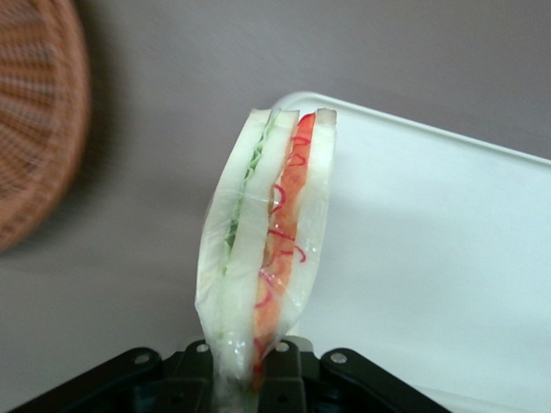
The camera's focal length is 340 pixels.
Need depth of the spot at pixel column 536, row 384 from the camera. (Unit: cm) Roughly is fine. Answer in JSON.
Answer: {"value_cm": 34}
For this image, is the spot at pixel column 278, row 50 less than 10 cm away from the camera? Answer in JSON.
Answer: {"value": false}
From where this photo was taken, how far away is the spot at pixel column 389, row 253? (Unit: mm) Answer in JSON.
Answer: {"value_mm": 310}
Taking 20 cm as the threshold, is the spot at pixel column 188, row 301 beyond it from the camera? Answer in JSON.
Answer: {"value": true}
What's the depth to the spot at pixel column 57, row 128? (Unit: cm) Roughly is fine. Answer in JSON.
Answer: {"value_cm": 23}
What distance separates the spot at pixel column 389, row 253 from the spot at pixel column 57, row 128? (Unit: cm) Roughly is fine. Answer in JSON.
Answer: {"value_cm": 28}
